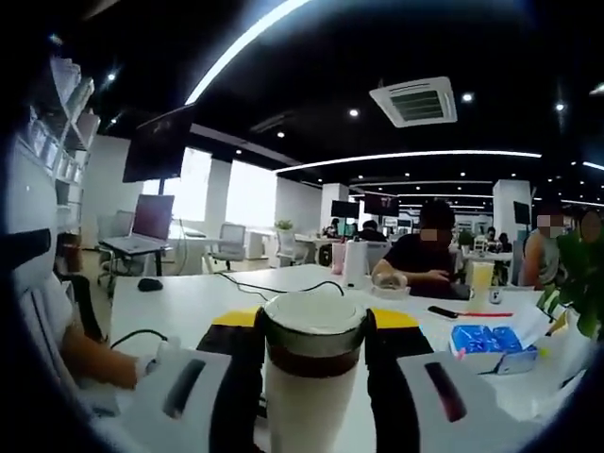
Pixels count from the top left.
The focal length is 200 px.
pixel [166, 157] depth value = 2.3 ft
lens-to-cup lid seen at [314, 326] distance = 0.3 ft
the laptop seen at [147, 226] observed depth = 2.5 ft
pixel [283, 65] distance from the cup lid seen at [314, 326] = 9.3 ft
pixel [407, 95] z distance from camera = 5.9 ft
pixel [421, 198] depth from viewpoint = 17.6 ft
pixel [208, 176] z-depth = 14.4 ft
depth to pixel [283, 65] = 6.6 ft
